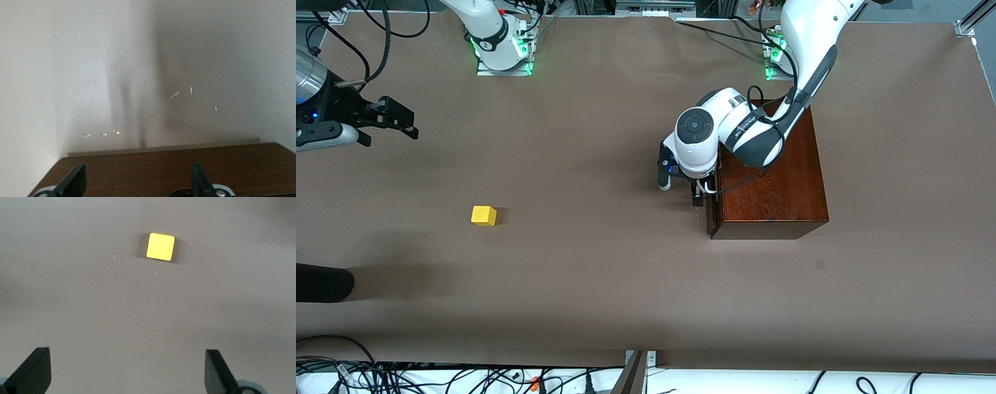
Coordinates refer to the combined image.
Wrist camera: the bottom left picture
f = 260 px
Query: What do the fingertips have to move, sideways, up/down and forward/back, to reach the yellow block near x=161, y=246? No need to be exact. Write numbers in words.
Result: Four centimetres right, four centimetres up, thirty-eight centimetres forward.
